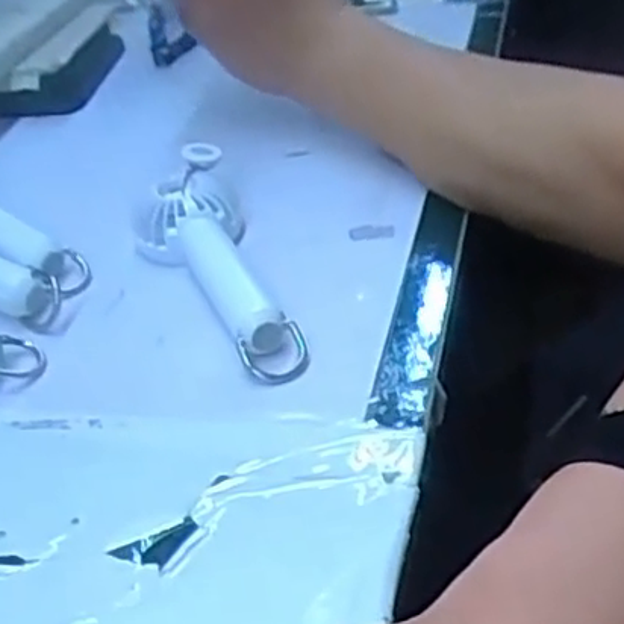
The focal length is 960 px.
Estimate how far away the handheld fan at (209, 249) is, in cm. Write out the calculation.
Edges: (183, 146), (287, 381)
Actual span ≈ 12.6 cm
Span in pixels = sqrt((287 - 183)^2 + (381 - 146)^2) = 257 px
Distance from the camera = focal length * actual span / span in pixels = 960 * 12.6 / 257 = 47.1 cm
